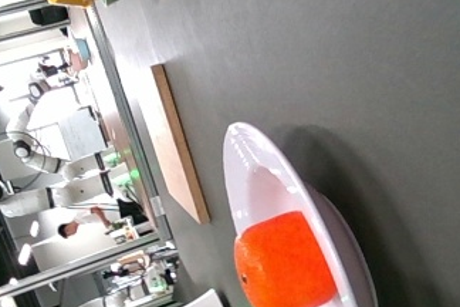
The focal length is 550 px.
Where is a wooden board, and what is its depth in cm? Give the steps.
Location: (158, 103)
Endpoints: (151, 84), (192, 216)
Size in pixels = √((192 − 151)² + (216 − 84)²) = 138 px
Actual size ≈ 21.0 cm
Distance = focal length × actual size / size in pixels = 550 × 21.0 / 138 = 83.7 cm
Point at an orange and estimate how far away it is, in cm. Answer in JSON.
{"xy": [281, 265], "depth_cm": 32.8}
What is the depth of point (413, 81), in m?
0.211
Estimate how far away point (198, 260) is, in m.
1.195
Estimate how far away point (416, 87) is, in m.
0.210
